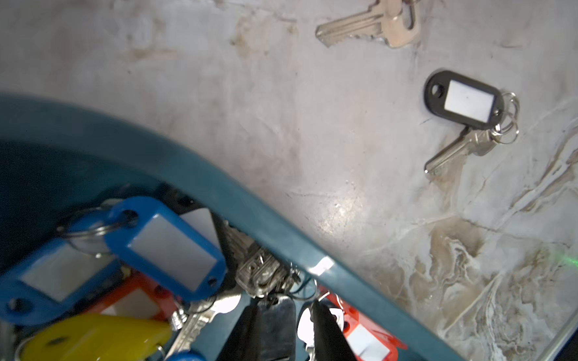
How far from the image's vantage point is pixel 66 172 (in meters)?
0.081

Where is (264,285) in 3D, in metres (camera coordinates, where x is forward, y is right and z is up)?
(0.103, -0.012, -0.047)

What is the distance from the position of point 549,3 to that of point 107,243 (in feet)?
0.804

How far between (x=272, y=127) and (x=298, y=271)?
0.066m

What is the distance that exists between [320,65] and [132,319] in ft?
0.411

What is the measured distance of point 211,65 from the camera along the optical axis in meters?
0.091

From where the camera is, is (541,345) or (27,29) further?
(541,345)

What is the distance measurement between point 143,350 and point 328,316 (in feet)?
0.241

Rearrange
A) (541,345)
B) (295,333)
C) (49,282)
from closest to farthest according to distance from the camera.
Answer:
1. (49,282)
2. (295,333)
3. (541,345)

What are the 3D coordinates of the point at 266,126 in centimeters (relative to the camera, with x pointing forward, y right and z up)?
(10.0, -1.0, 2.2)

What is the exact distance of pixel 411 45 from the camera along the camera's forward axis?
0.112m

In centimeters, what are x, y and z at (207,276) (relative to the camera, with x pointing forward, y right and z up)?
(9.0, -3.4, -3.7)

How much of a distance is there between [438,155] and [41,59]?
178 millimetres

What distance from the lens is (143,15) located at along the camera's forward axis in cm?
8.4

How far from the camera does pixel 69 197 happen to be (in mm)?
81

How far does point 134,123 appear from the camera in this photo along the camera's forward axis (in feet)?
0.286

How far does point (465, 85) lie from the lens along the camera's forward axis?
119 mm

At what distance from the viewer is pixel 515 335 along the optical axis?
16.6cm

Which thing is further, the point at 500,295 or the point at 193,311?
the point at 500,295

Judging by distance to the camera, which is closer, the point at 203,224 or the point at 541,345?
the point at 203,224

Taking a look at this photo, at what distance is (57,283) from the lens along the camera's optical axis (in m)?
0.077

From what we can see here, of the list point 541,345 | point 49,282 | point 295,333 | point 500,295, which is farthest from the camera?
point 541,345

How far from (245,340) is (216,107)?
0.083 meters
